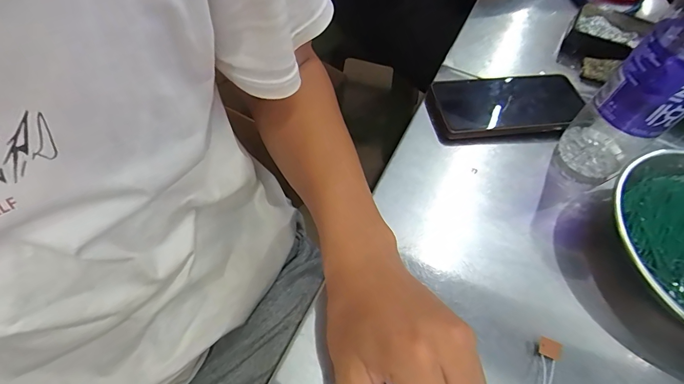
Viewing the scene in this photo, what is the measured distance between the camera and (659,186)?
0.336 metres

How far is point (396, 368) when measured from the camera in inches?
7.34

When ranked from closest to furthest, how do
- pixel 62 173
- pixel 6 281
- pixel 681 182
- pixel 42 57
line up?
pixel 42 57 < pixel 62 173 < pixel 6 281 < pixel 681 182

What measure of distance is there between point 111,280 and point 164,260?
0.127ft

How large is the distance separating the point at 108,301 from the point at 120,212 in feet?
0.273

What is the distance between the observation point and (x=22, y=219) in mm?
188

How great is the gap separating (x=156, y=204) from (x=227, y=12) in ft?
0.462

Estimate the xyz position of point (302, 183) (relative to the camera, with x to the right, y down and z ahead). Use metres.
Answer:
(-0.034, -0.008, 0.315)

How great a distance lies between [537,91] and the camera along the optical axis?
40.7cm

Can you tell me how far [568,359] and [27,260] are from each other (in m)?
0.454

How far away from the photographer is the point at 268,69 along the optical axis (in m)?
0.269

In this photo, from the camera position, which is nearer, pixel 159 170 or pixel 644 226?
pixel 159 170

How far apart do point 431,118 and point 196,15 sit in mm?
260

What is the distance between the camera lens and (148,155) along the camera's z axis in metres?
0.226

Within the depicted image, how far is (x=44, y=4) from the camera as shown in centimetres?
15.2

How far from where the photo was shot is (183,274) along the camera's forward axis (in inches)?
12.19

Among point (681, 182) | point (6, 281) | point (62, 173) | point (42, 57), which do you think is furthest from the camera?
point (681, 182)

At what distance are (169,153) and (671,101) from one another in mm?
369

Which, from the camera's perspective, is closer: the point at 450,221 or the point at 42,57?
the point at 42,57

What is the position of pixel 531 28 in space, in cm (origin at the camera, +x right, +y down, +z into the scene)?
(28.9, -24.9, 56.1)

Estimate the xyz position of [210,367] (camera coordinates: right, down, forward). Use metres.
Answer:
(-0.135, 0.181, 0.379)

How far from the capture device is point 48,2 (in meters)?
0.152

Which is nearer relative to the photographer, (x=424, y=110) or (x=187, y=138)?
(x=187, y=138)
